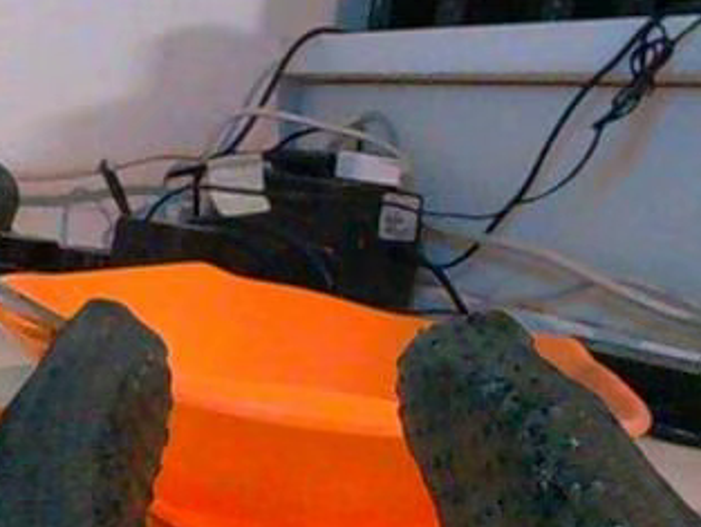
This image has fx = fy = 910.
What's the depth to the surface at (547,75), in metres? Round it. Just the number.
=> 0.64
what depth is the surface at (574,431) at
I need it in metres. Round it. Just the number.
=> 0.08
What's the depth of the surface at (32,440) in this frame, in metres? Round it. Just the number.
=> 0.07
For the surface at (211,50) and the surface at (697,292), how much farther from the camera is the first, in metres? Round it. Just the number.
=> 0.24
what is distance of the surface at (133,469) to the camera
I need it in metres. Round it. Just the number.
=> 0.08
Find the depth of the surface at (281,211). I need it in metres. Round it. Just the number.
=> 0.66
If you stretched a string from the surface at (574,431) straight to the surface at (133,469), how long would it be, in metres? Round it. Just the number.
=> 0.04
